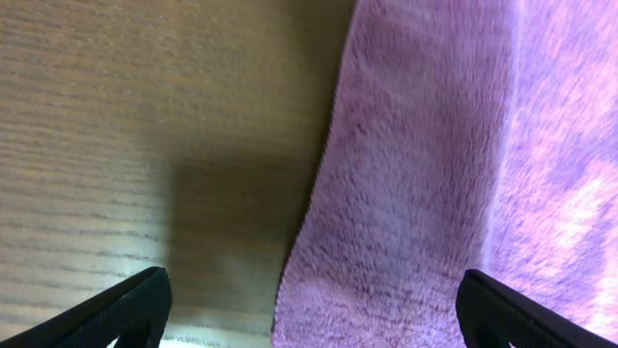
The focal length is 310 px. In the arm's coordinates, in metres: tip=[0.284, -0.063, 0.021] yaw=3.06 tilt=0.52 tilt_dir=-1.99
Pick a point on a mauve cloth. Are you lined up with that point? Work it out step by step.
Mauve cloth: pixel (466, 183)
Going straight down, the gripper lands at: (293, 259)
Error right in the image: about 0.078 m
Error up in the image: about 0.031 m
Image right, in the arm's axes = (cos(yaw), sin(yaw)) = (cos(3.06), sin(3.06)) = (-0.997, 0.082)
Image up, in the arm's axes = (-sin(yaw), cos(yaw)) = (-0.082, -0.997)
Move = error right * image right + error up * image up = 0.078 * (-0.997, 0.082) + 0.031 * (-0.082, -0.997) = (-0.080, -0.025) m
Goal = tip + move = (0.284, -0.063) + (-0.080, -0.025) = (0.204, -0.088) m
Length of the move = sqrt((-0.080)^2 + (-0.025)^2) = 0.084 m
Lined up (within 0.02 m)? 0.084 >= 0.02, so no
